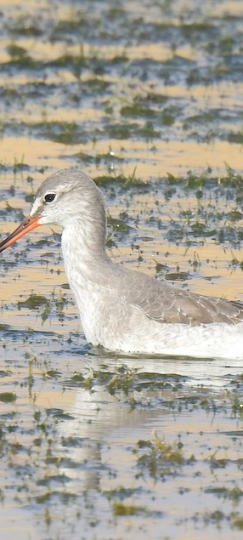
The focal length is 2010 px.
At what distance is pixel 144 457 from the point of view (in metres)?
10.4

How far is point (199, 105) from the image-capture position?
19170 mm

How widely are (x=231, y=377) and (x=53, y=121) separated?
6.65 metres

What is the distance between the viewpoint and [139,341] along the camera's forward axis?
12519mm

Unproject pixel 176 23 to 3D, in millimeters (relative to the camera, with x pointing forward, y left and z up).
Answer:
(22448, -612, 2752)

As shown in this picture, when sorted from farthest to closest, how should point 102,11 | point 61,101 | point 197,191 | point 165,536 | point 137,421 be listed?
point 102,11 → point 61,101 → point 197,191 → point 137,421 → point 165,536

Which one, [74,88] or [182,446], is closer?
[182,446]

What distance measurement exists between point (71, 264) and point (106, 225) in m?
1.47

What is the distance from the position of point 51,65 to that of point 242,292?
24.2ft

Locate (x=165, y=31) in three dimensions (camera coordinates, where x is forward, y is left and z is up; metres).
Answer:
(21.95, -0.48, 2.61)

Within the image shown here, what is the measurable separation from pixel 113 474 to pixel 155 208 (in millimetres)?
6075

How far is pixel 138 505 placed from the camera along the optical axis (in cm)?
963

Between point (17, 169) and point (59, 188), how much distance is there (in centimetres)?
391

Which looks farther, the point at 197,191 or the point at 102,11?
the point at 102,11

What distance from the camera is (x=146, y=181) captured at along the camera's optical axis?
657 inches

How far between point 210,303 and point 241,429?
1.62 m

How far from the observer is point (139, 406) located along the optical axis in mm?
11375

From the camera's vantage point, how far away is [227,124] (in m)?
18.5

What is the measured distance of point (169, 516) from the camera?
948cm

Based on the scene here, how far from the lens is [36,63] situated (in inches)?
809

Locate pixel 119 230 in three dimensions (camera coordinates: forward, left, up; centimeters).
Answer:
(1529, 2, 30)

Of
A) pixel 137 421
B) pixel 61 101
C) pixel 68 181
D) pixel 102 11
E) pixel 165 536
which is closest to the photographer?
pixel 165 536
